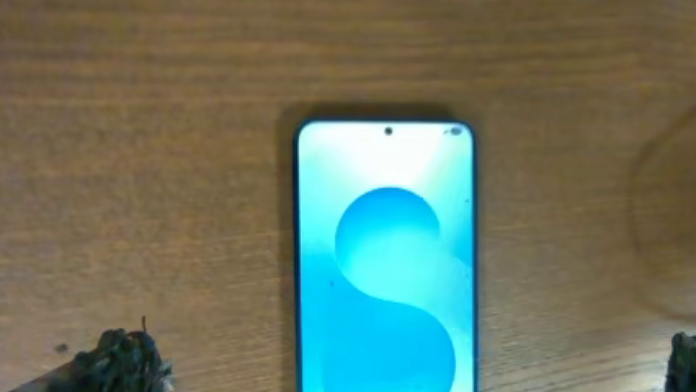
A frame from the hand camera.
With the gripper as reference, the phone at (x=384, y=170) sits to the left.
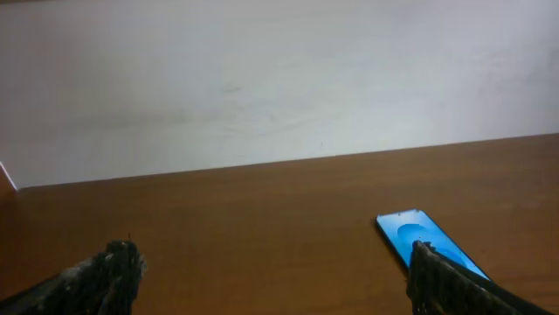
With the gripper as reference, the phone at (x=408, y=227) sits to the right.
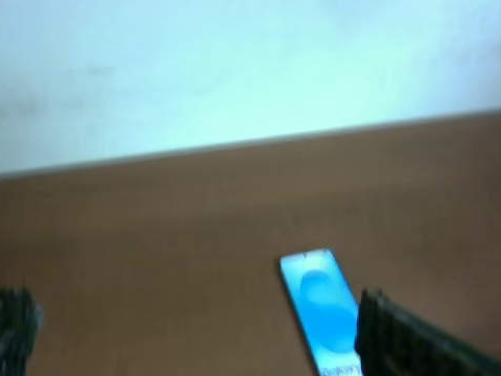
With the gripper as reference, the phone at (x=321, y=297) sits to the right.
